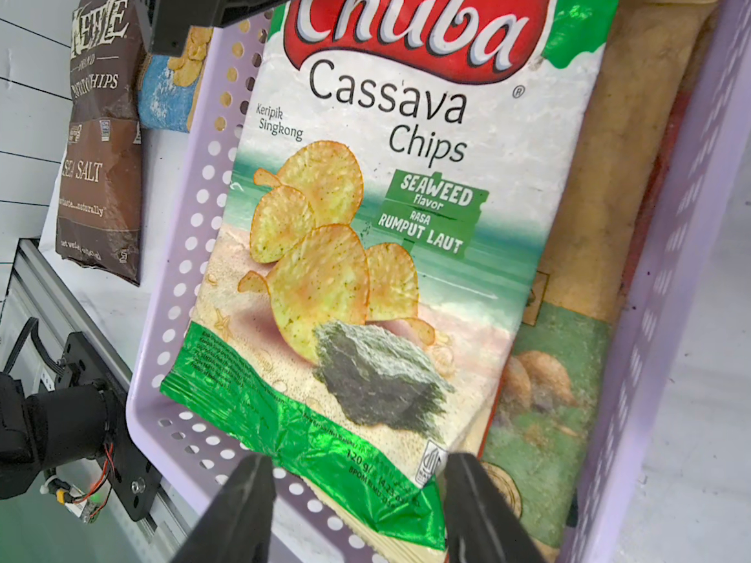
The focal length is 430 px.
| tool tip to the tan bag at x=627, y=143 along axis | 11.1 cm |
| fingertips to the green Chuba cassava chips bag at x=399, y=164 along approach axis | 13.0 cm |
| the green Chuba cassava chips bag at x=399, y=164 in-plane TCP correction | 1.7 cm to the right / 2.3 cm up |
| L/R of the tan bag at x=627, y=143 w.r.t. gripper | right |
